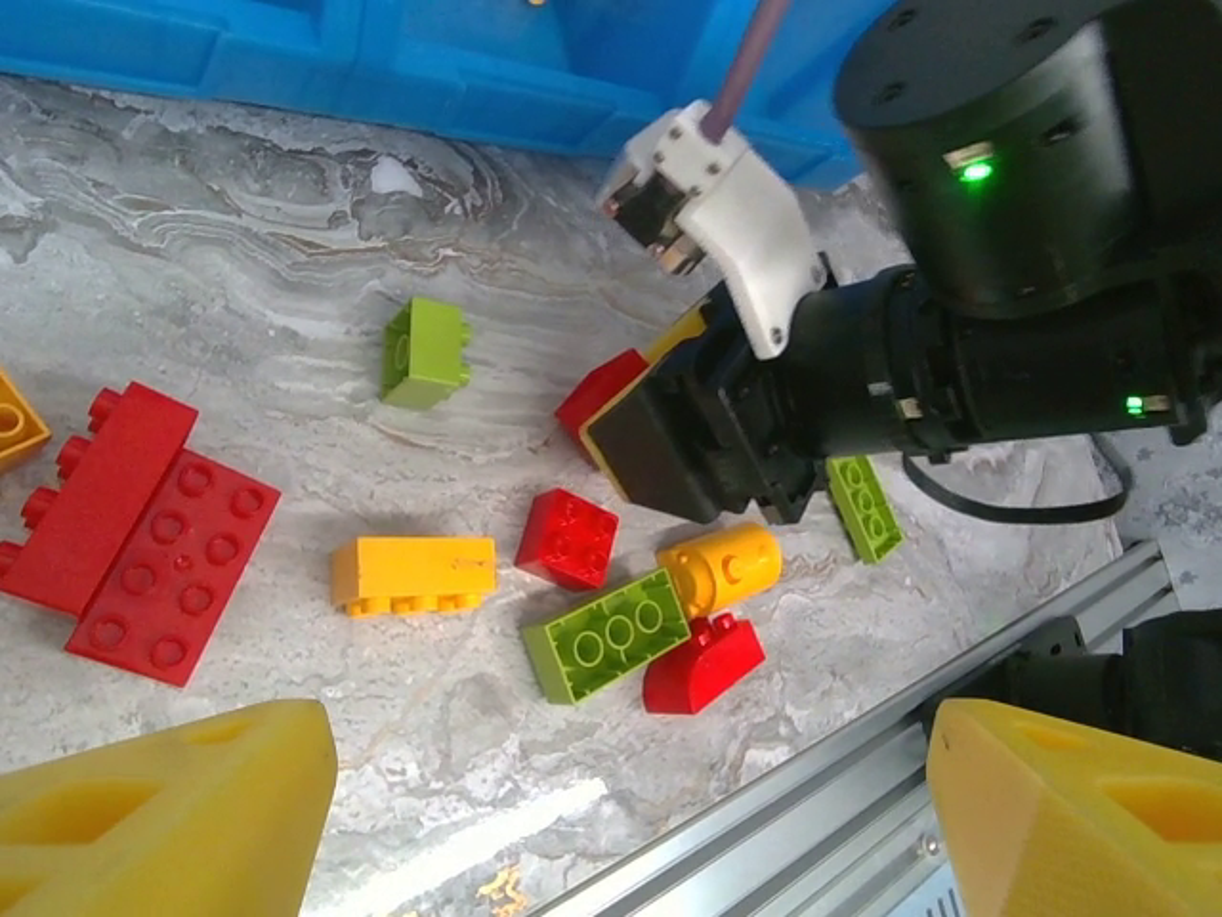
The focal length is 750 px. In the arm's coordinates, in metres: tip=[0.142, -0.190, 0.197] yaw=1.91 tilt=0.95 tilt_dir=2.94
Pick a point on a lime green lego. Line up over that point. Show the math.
Lime green lego: at (583, 650)
Spot straight below the gripper: (288, 723)
Error right in the image ≈ 0.103 m
Error up in the image ≈ 0.027 m
Image right, in the arm's axes = (cos(yaw), sin(yaw)) = (cos(1.91), sin(1.91)) = (-0.333, 0.943)
Image up, in the arm's axes = (-sin(yaw), cos(yaw)) = (-0.943, -0.333)
Move = error right × image right + error up × image up = 0.103 × (-0.333, 0.943) + 0.027 × (-0.943, -0.333) = (-0.060, 0.088) m
Target = tip + move = (0.142, -0.190) + (-0.060, 0.088) = (0.082, -0.102) m
Length of the move = √((-0.060)² + 0.088²) = 0.107 m
Lined up before moving (within 0.02 m)? 0.107 ≥ 0.02, so no
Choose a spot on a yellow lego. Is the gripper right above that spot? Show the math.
Yellow lego: at (379, 574)
Spot straight below the gripper: (288, 723)
Error right in the image ≈ 0.015 m
Error up in the image ≈ 0.046 m
Image right, in the arm's axes = (cos(yaw), sin(yaw)) = (cos(1.91), sin(1.91)) = (-0.333, 0.943)
Image up, in the arm's axes = (-sin(yaw), cos(yaw)) = (-0.943, -0.333)
Move = error right × image right + error up × image up = 0.015 × (-0.333, 0.943) + 0.046 × (-0.943, -0.333) = (-0.048, -0.001) m
Target = tip + move = (0.142, -0.190) + (-0.048, -0.001) = (0.094, -0.191) m
Length of the move = √((-0.048)² + (-0.001)²) = 0.048 m
Lined up (within 0.02 m)? 0.048 ≥ 0.02, so no
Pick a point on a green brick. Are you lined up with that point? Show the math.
Green brick: at (860, 497)
Spot straight below the gripper: (288, 723)
Error right in the image ≈ 0.283 m
Error up in the image ≈ 0.117 m
Image right, in the arm's axes = (cos(yaw), sin(yaw)) = (cos(1.91), sin(1.91)) = (-0.333, 0.943)
Image up, in the arm's axes = (-sin(yaw), cos(yaw)) = (-0.943, -0.333)
Move = error right × image right + error up × image up = 0.283 × (-0.333, 0.943) + 0.117 × (-0.943, -0.333) = (-0.205, 0.228) m
Target = tip + move = (0.142, -0.190) + (-0.205, 0.228) = (-0.063, 0.038) m
Length of the move = √((-0.205)² + 0.228²) = 0.307 m
Lined up (within 0.02 m)? 0.307 ≥ 0.02, so no
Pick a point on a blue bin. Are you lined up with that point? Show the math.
Blue bin: at (562, 75)
Spot straight below the gripper: (288, 723)
Error right in the image ≈ 0.058 m
Error up in the image ≈ 0.248 m
Image right, in the arm's axes = (cos(yaw), sin(yaw)) = (cos(1.91), sin(1.91)) = (-0.333, 0.943)
Image up, in the arm's axes = (-sin(yaw), cos(yaw)) = (-0.943, -0.333)
Move = error right × image right + error up × image up = 0.058 × (-0.333, 0.943) + 0.248 × (-0.943, -0.333) = (-0.253, -0.028) m
Target = tip + move = (0.142, -0.190) + (-0.253, -0.028) = (-0.111, -0.218) m
Length of the move = √((-0.253)² + (-0.028)²) = 0.255 m
Lined up (within 0.02 m)? 0.255 ≥ 0.02, so no
